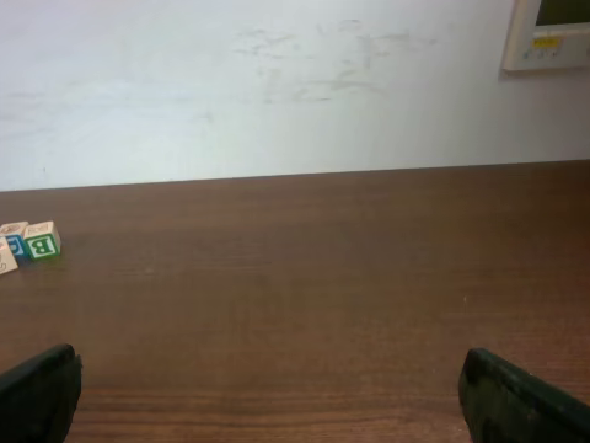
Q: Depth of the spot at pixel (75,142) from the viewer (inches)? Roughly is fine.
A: 23 in or so.
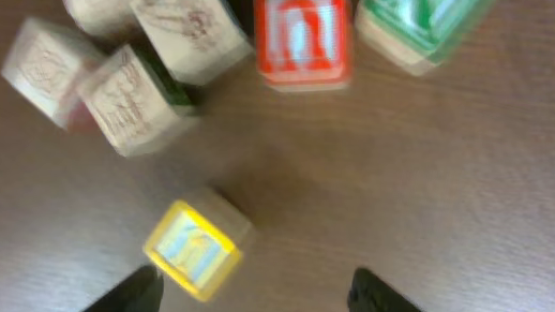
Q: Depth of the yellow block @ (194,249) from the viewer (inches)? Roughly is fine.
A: 5 in or so.
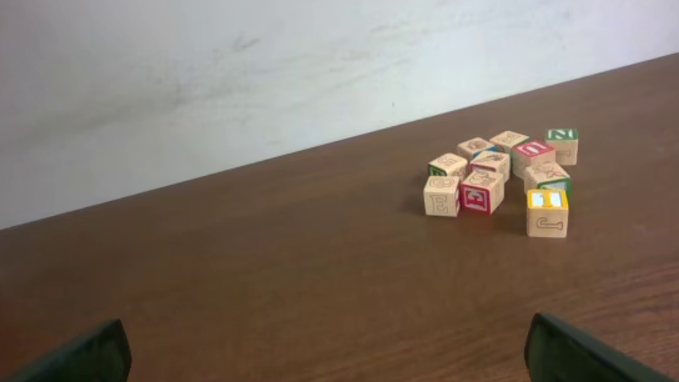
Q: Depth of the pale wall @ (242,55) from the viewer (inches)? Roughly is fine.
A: 22 in or so.
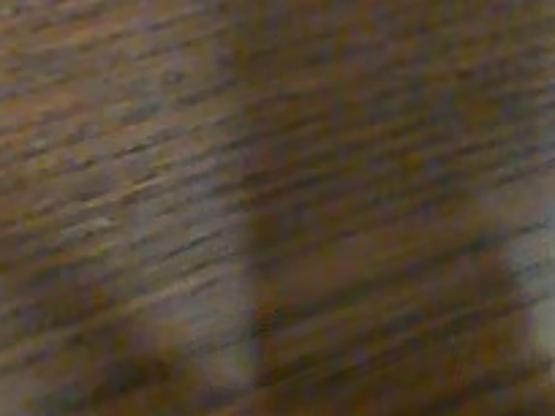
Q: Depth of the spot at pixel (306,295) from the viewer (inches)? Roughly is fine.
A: 3 in or so.
